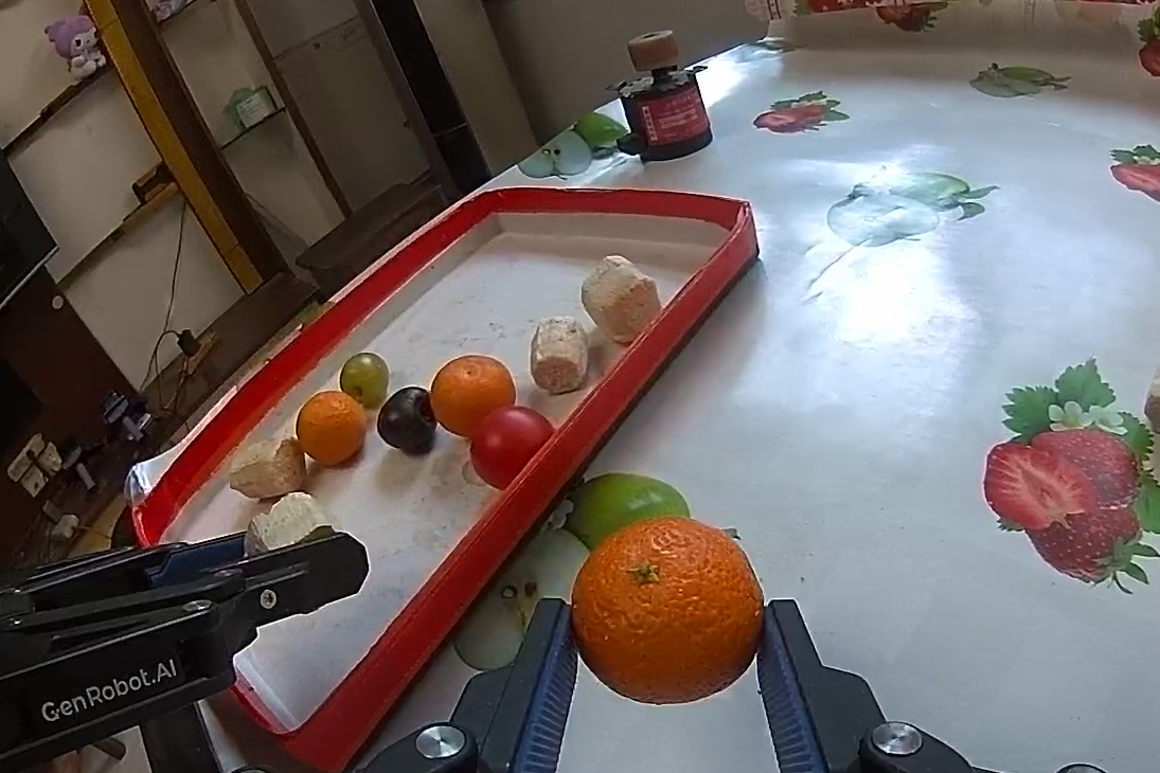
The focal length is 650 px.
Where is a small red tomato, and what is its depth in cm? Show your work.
Location: (506, 439)
Opposite edges: (477, 473), (532, 410)
Apparent span = √((532 - 477)² + (473 - 410)²) = 84 px
True span ≈ 3.0 cm
Depth = focal length · true span / apparent span = 650 · 3.0 / 84 = 23.2 cm
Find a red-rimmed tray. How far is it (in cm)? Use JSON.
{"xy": [500, 263], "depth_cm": 37.7}
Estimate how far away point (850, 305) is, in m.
0.27
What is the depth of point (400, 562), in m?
0.23
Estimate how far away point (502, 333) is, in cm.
32.1
